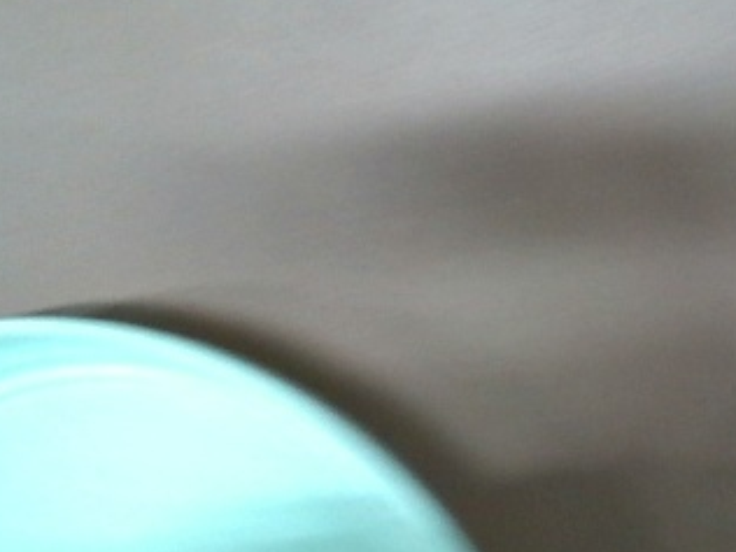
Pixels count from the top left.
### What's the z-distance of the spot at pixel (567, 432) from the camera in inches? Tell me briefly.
7.8 inches, roughly.

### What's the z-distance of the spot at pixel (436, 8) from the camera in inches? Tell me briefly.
7.4 inches, roughly.

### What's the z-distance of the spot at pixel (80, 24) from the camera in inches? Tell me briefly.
8.1 inches, roughly.

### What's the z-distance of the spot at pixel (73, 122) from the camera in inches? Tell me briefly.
8.3 inches, roughly.

